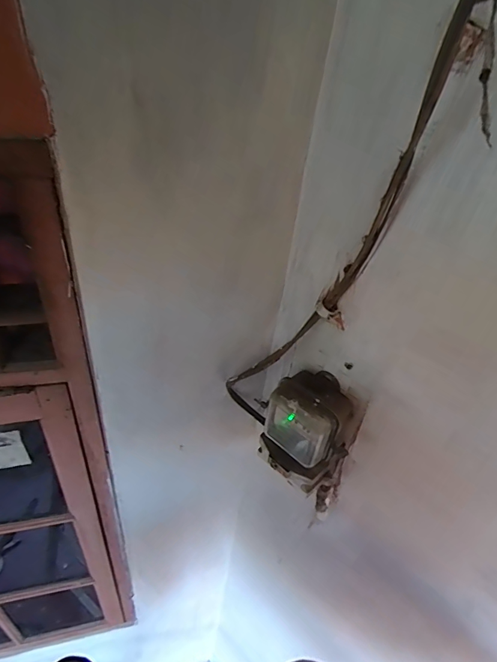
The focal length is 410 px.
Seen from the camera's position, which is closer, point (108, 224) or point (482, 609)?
point (108, 224)

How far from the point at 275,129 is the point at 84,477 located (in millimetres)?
792

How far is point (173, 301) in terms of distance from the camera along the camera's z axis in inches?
25.26

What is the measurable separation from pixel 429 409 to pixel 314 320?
19.7 centimetres

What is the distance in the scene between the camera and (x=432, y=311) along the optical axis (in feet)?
1.63

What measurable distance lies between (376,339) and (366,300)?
57mm

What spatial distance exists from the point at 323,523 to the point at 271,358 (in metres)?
0.44

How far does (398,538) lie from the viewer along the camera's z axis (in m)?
0.73

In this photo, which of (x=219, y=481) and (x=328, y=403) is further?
(x=219, y=481)

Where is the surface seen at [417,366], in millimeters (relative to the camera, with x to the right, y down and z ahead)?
(224, 47, 546)

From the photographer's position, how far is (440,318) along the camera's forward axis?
19.44 inches

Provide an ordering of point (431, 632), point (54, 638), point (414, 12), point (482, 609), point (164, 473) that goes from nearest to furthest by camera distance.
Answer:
1. point (414, 12)
2. point (482, 609)
3. point (431, 632)
4. point (164, 473)
5. point (54, 638)

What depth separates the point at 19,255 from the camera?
2.174 feet

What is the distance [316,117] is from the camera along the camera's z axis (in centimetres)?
50.0

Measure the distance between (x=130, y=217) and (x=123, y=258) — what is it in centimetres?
6.7

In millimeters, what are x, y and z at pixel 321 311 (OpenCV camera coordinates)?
(104, -28, 588)

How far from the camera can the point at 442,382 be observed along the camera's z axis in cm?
53.0

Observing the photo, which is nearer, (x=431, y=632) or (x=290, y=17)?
(x=290, y=17)

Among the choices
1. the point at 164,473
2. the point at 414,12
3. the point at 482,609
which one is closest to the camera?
the point at 414,12

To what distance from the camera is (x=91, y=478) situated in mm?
904

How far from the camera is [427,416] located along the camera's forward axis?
567 millimetres

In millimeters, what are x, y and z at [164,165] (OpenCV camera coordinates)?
(-103, -204, 505)

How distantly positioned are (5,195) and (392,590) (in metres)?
0.97
